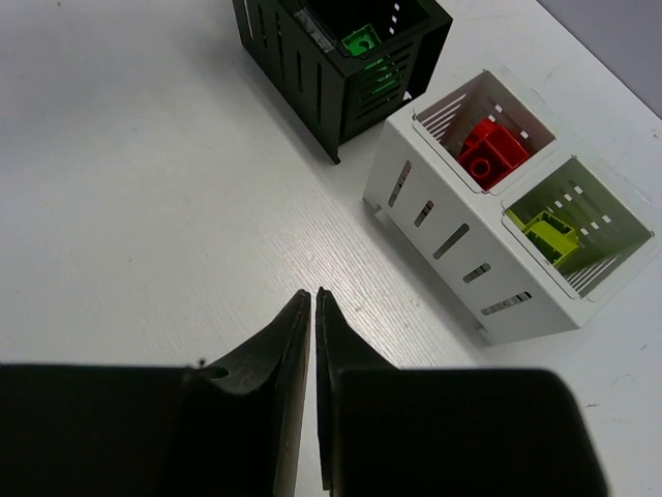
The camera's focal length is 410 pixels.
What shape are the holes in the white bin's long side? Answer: They are narrow, elongated slots.
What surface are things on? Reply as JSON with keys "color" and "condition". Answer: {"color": "white or light grey", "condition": "flat, with some scuffs and marks"}
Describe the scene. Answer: A black gripper points over a pale, scuffed surface. Beyond it are a white bin with two compartments, holding a red piece and a yellow-green piece, and a black slotted bin with a green piece inside. The black bin is partly cut off by the top of the photo.
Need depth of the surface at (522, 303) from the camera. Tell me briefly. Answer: Roughly 28.6cm.
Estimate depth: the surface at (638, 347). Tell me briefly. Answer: 37.8cm, roughly.
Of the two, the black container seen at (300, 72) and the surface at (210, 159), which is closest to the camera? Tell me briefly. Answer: Pretty sure it's the black container seen at (300, 72).
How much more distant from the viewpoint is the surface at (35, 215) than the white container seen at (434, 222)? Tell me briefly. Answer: Around 7.3cm deeper.
